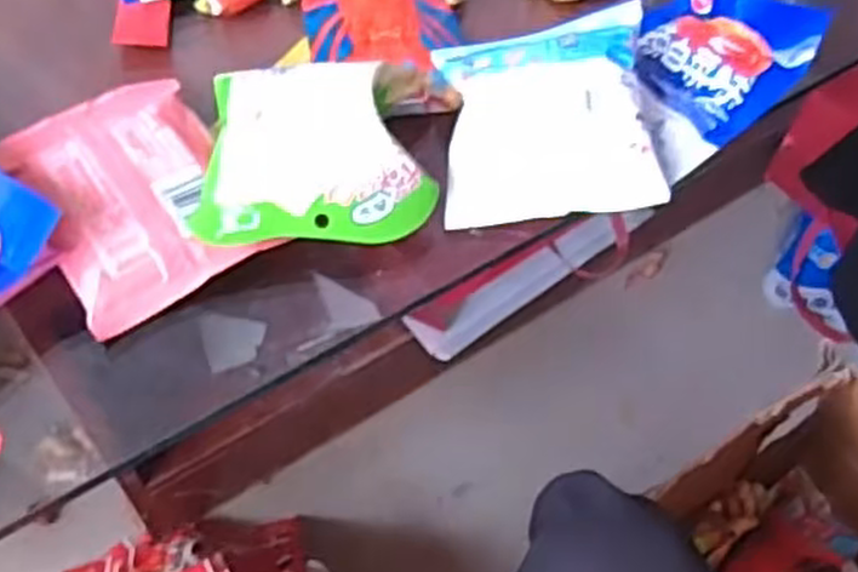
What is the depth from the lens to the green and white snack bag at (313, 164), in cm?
48.2
